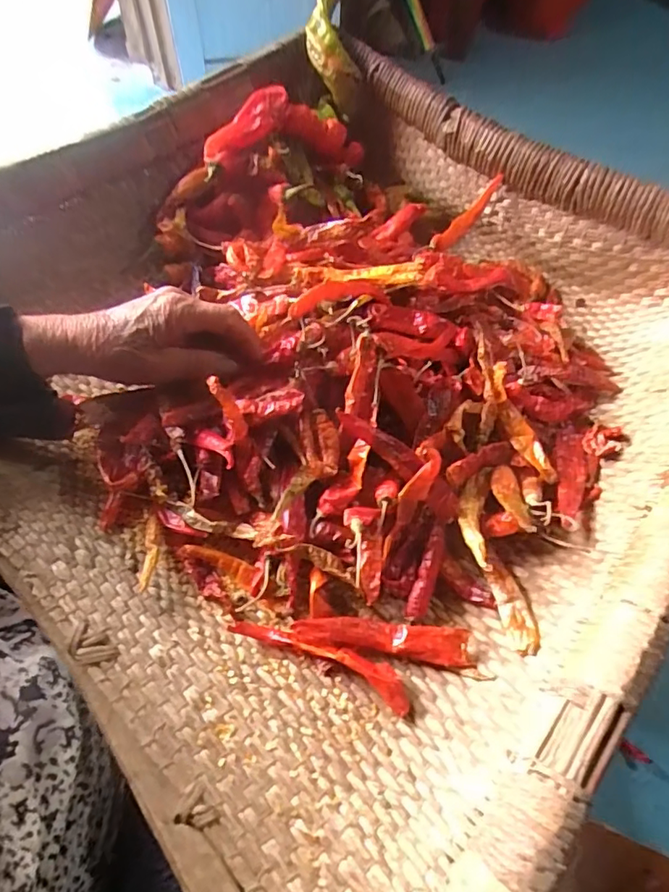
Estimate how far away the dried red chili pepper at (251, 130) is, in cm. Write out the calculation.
Edges: (205, 164), (283, 86)
True size ~ 10.7 cm
Size in the image = sqrt((283 - 205)**2 + (164 - 86)**2) = 110 px
Focal length ~ 540 px
Distance from the camera = focal length * true size / size in the image = 540 * 10.7 / 110 = 52.5 cm
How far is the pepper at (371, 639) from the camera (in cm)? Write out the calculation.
Edges: (292, 631), (469, 649)
True size ~ 11.3 cm
Size in the image = sqrt((469 - 292)**2 + (649 - 631)**2) = 178 px
Distance from the camera = focal length * true size / size in the image = 540 * 11.3 / 178 = 34.3 cm
